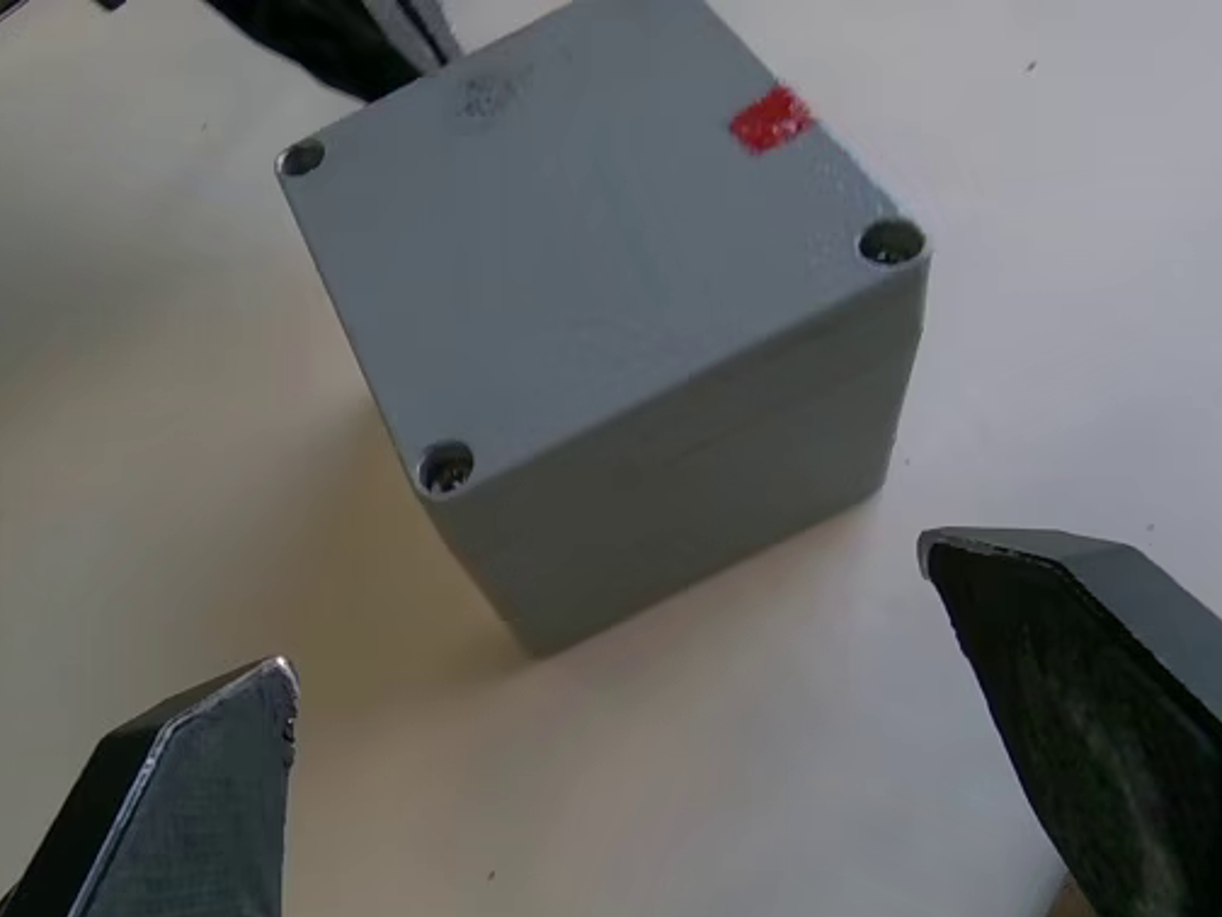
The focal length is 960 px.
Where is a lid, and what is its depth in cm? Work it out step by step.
Position in the image: (583, 231)
Endpoints: (348, 330), (806, 107)
Apparent size = √((806 - 348)² + (330 - 107)²) = 509 px
Actual size ≈ 7.3 cm
Distance from the camera = focal length × actual size / apparent size = 960 × 7.3 / 509 = 13.8 cm
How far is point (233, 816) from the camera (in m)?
0.084
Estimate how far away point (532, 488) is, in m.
0.126
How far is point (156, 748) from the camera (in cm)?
7.5
